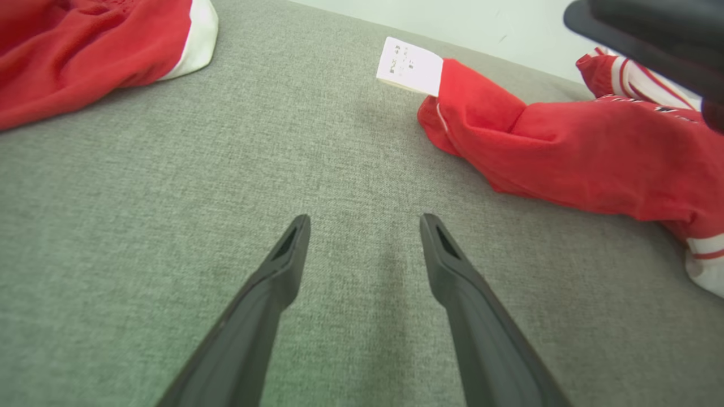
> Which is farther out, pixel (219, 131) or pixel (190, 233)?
pixel (219, 131)
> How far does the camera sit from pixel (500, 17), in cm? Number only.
48.3
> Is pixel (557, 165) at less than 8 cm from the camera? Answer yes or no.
no
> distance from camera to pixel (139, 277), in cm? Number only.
10.1
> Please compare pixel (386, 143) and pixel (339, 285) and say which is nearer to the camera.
pixel (339, 285)
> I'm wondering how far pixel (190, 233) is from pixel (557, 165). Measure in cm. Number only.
16.9
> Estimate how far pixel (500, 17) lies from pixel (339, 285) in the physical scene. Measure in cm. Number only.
57.9
